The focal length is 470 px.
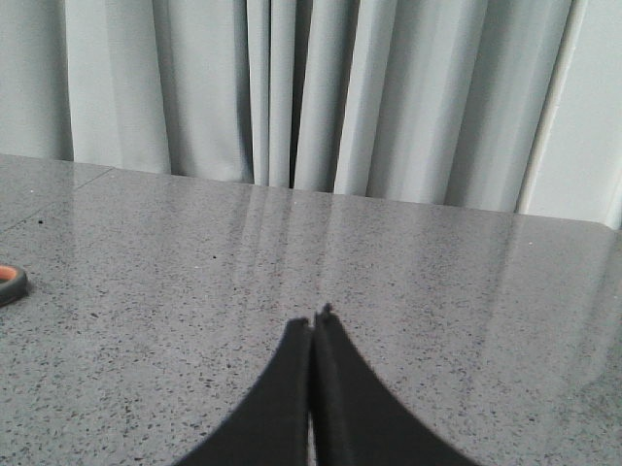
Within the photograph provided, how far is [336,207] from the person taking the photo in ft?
2.007

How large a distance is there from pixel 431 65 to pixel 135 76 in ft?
1.261

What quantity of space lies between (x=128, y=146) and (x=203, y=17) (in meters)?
0.197

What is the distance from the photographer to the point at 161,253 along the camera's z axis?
0.414 m

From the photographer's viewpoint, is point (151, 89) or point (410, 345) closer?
point (410, 345)

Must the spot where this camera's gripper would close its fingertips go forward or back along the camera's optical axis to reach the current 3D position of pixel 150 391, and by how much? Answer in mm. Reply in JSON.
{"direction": "forward", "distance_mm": 134}

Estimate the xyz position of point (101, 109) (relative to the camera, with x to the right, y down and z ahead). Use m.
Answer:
(-0.283, -0.151, 0.637)

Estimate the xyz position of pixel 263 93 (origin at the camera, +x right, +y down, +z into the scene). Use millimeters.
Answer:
(-68, -174, 639)

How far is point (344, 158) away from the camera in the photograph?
663mm

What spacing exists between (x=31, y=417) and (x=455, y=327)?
10.67 inches

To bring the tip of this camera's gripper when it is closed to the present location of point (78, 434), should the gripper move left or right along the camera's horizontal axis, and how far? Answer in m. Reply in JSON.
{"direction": "left", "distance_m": 0.109}

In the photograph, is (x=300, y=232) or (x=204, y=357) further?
(x=300, y=232)

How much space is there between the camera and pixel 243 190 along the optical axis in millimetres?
630

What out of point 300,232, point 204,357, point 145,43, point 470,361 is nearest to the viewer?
point 204,357

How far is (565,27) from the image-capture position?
24.07 inches

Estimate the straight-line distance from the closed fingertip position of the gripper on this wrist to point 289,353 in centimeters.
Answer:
2.6

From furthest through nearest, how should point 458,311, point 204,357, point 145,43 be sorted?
point 145,43 → point 458,311 → point 204,357

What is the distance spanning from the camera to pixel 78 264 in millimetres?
375

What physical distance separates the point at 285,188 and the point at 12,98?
37.7 cm

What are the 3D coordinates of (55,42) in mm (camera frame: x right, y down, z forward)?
(-340, -237, 630)

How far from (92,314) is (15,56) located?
1.553ft

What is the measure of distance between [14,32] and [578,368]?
2.332 feet

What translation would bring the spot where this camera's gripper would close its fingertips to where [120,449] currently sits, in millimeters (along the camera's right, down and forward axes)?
(-87, 69, 97)

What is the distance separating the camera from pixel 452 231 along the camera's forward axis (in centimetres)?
57.3

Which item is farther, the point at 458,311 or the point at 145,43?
the point at 145,43

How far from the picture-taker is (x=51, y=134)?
66.0cm

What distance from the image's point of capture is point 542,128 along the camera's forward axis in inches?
25.88
